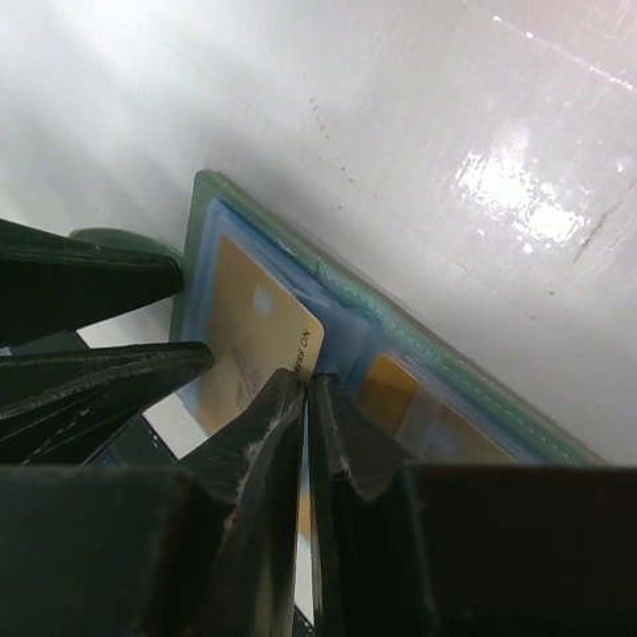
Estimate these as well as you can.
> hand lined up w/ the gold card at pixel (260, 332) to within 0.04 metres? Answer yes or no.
yes
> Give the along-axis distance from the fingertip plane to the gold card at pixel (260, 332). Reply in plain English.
Around 0.023 metres to go.
